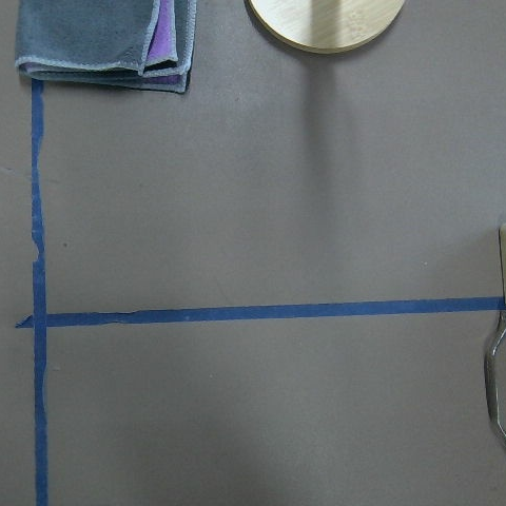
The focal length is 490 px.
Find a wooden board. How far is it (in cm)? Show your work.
Location: (312, 25)
Endpoints: (265, 26), (388, 26)
Size in the image = 388 − 265 = 123 px
Real size ≈ 9.3 cm
Distance = focal length × real size ÷ size in the image = 490 × 9.3 ÷ 123 = 37.0 cm
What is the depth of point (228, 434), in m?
0.369
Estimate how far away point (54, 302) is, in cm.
37.6
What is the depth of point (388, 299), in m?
0.372
